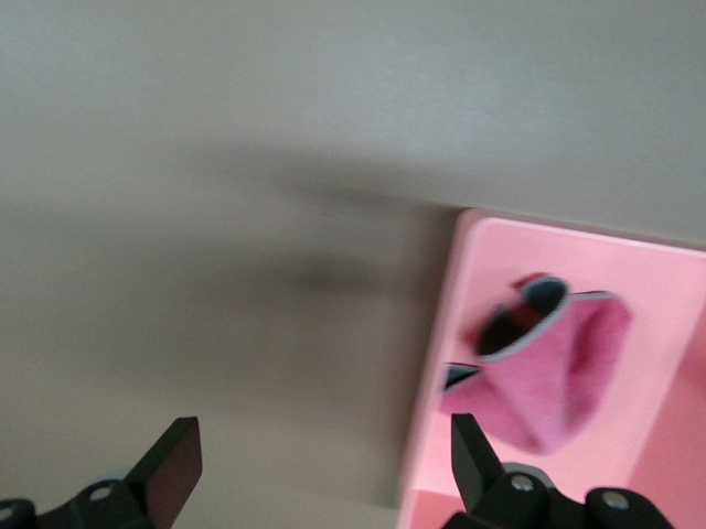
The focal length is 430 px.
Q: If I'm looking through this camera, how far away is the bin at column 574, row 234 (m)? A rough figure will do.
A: 0.36 meters
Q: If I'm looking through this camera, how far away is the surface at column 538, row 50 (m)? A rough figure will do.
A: 0.33 meters
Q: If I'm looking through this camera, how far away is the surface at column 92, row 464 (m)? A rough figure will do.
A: 0.48 meters
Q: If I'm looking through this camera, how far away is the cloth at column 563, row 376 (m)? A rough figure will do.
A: 0.35 meters
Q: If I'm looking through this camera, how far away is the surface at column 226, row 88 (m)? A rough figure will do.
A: 0.35 meters
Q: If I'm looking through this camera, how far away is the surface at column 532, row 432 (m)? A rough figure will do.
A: 0.36 meters
